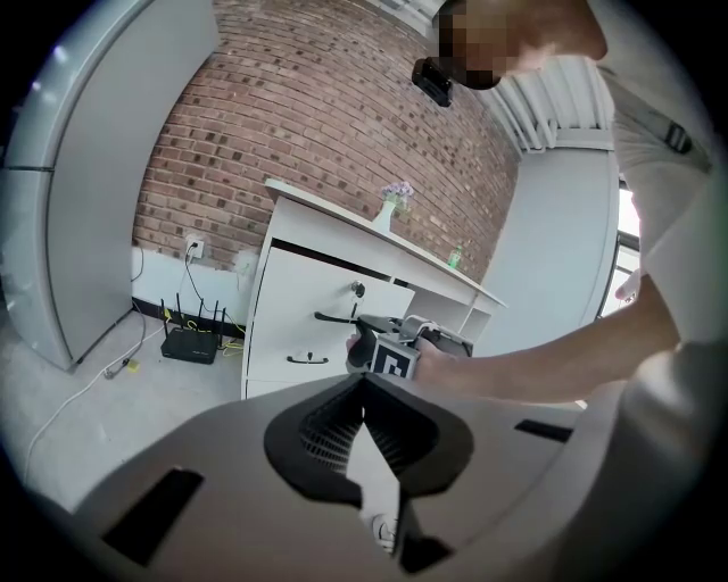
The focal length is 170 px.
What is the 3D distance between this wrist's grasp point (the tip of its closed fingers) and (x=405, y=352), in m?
0.065

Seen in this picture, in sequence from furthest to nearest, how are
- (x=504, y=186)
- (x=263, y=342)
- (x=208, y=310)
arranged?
(x=504, y=186) > (x=208, y=310) > (x=263, y=342)

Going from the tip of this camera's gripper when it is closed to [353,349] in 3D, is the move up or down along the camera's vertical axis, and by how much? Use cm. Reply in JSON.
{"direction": "down", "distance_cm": 3.7}

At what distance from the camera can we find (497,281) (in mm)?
1524

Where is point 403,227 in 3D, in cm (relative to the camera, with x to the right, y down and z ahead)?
(24.6, -40.2, 104.9)

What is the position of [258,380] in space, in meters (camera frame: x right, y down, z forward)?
(-0.286, 0.243, 0.393)

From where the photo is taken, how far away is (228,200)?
0.622 meters

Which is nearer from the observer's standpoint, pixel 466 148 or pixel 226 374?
pixel 226 374

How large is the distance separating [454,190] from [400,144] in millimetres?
540

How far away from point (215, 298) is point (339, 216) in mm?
854

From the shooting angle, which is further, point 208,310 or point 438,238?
point 438,238

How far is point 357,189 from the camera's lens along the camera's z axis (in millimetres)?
849

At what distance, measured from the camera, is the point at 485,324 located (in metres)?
0.886

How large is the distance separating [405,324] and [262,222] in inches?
32.77

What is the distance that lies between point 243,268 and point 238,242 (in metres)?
0.134

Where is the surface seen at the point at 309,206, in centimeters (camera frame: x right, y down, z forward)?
(-10.2, -15.8, 29.5)

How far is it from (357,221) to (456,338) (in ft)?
0.816

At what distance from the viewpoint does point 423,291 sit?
38.55 inches

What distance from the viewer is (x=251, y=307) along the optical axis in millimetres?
327

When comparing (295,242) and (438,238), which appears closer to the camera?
(295,242)

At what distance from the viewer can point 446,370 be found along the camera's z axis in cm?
16.3

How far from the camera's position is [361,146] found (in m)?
0.760

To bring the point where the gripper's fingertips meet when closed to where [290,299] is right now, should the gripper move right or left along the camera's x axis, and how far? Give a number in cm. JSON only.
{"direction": "left", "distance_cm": 16.8}

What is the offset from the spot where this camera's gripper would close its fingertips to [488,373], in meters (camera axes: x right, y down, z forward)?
(0.114, 0.028, 0.029)

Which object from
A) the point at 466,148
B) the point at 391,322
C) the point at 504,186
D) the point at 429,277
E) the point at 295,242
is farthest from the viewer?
the point at 504,186

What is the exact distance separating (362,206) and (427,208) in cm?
47.6

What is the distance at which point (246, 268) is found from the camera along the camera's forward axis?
0.770 meters
